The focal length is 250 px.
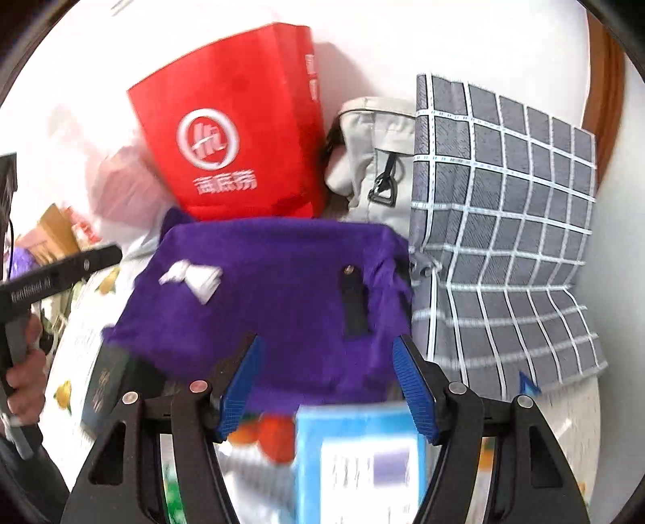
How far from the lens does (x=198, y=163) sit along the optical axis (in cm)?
26.9

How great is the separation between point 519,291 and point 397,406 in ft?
0.695

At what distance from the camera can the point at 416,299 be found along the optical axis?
22.4 cm

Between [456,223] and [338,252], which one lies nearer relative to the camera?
[456,223]

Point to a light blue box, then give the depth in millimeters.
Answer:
(363,452), 130 millimeters

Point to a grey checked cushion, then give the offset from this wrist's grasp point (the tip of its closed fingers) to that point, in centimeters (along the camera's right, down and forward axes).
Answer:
[504, 226], offset (17.8, -8.5, 7.3)

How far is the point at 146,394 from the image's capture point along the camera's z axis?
187 mm

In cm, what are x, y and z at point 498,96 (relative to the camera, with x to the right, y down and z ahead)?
(16.7, -17.5, 15.3)

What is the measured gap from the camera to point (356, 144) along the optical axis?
0.825ft

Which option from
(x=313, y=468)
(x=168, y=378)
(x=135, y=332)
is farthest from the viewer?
(x=135, y=332)

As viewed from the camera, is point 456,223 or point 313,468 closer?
point 313,468

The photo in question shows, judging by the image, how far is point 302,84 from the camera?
218mm

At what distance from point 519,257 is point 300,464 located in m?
0.288

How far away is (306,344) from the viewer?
9.46 inches

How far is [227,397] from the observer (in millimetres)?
67

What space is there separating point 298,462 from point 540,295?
31.6cm

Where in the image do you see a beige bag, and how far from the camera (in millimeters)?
[375, 161], 261 millimeters

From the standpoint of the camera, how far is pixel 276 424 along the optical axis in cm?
19.6

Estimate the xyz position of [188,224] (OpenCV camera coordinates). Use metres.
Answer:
(-0.215, -0.077, 0.335)

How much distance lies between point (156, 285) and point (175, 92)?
25.5cm
